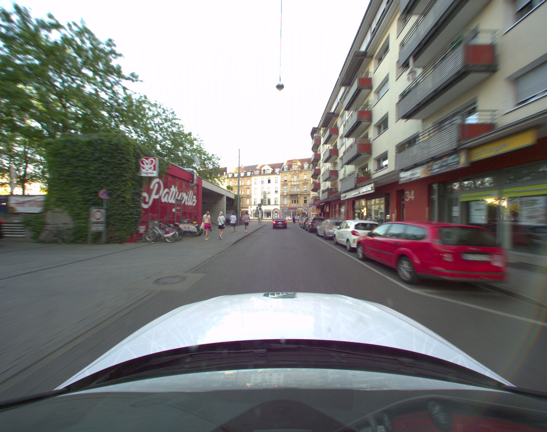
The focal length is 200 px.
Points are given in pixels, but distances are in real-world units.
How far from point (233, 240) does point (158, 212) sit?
5114 millimetres

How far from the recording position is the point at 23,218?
405 inches

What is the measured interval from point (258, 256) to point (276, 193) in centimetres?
6487

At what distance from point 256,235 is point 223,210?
43.1 ft

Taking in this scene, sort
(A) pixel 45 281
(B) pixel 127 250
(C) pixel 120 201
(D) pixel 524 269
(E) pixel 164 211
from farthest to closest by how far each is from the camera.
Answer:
(E) pixel 164 211 > (C) pixel 120 201 > (B) pixel 127 250 > (D) pixel 524 269 > (A) pixel 45 281

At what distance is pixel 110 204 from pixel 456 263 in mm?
13251

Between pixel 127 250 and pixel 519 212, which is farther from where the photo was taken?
pixel 127 250

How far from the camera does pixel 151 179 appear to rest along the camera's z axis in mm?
12188

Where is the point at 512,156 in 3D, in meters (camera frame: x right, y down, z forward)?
(7.85, -1.93, 6.83)

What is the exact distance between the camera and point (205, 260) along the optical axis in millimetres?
7460

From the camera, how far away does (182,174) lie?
635 inches

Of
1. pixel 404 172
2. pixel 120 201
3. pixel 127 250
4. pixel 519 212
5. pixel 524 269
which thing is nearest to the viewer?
pixel 524 269

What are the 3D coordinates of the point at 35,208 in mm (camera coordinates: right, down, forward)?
(-12412, -296, 10515)

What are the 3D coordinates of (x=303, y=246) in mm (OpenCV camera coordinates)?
(1383, 1638, 10794)

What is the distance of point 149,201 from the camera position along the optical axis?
483 inches

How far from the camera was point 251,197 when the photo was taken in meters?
76.4

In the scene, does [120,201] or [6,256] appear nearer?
[6,256]

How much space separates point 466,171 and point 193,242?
1368 centimetres

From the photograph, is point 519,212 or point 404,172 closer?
point 519,212

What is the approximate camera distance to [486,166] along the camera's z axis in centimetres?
767

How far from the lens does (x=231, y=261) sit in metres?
7.16

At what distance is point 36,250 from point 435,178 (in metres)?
18.4

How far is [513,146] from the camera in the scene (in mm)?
5924
